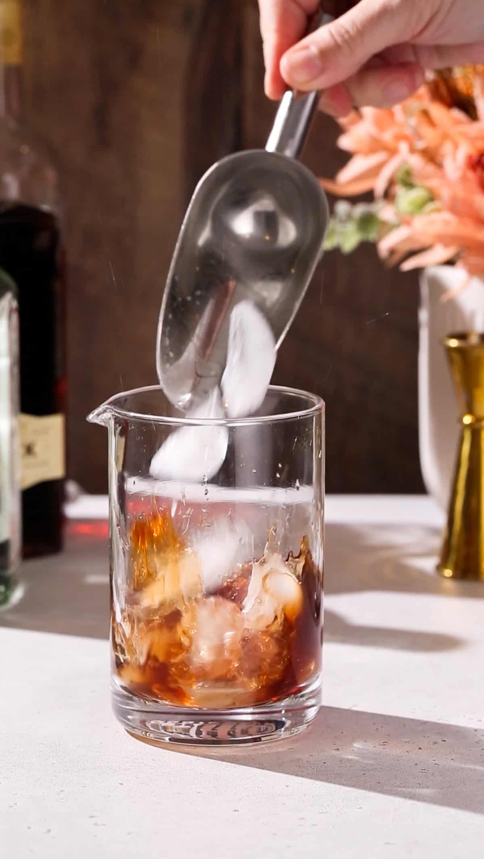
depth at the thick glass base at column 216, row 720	72.1 cm
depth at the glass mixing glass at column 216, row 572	71.4 cm
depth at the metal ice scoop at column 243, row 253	85.9 cm
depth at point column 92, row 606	93.4 cm
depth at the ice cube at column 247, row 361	81.0 cm
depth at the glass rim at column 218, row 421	69.9 cm
